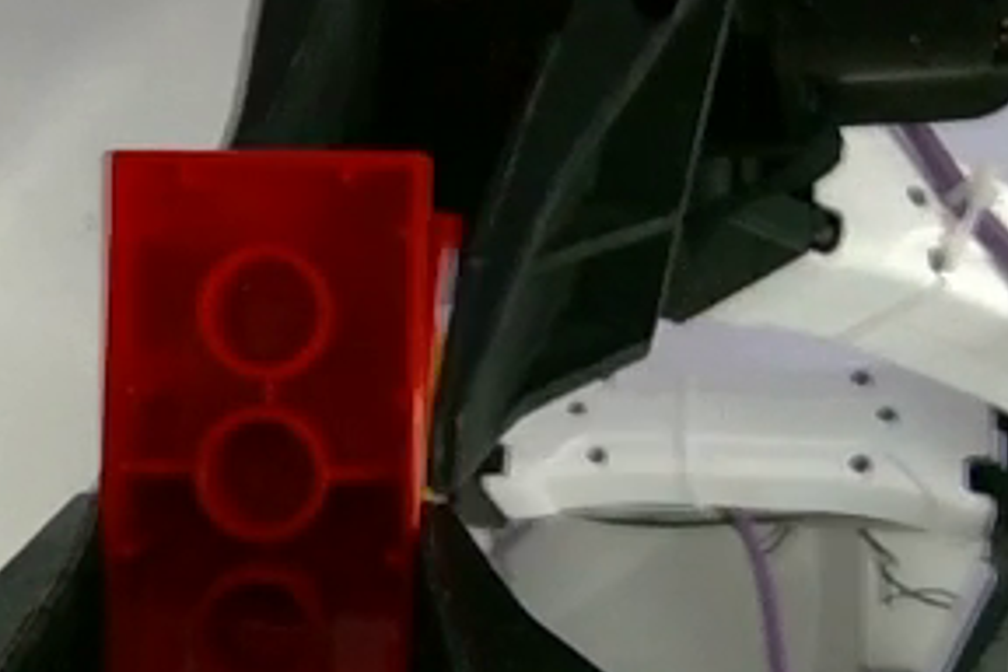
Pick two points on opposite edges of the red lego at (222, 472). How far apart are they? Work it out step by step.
Physical size ≈ 3.0 cm
Endpoints: (101, 471), (416, 476)
Apparent size = sqrt((416 - 101)^2 + (476 - 471)^2) = 315 px
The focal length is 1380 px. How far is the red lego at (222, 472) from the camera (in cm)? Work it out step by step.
Distance = focal length * physical size / apparent size = 1380 * 3.0 / 315 = 13.1 cm
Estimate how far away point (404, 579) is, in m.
0.13
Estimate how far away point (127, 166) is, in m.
0.13
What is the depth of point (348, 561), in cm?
13.0
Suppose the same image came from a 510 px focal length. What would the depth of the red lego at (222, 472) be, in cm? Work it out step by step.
Distance = focal length * physical size / apparent size = 510 * 3.0 / 315 = 4.9 cm
